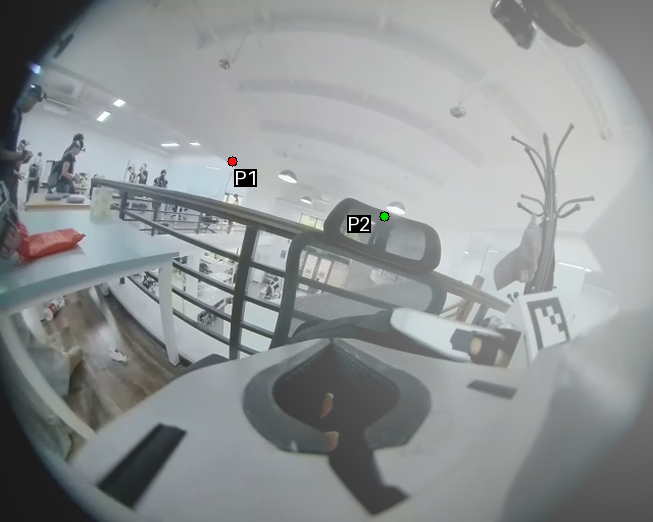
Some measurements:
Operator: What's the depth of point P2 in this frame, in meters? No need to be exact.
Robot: Approximately 0.5 meters.
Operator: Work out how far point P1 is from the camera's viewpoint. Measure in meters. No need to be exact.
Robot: Its depth is about 3.9 meters.
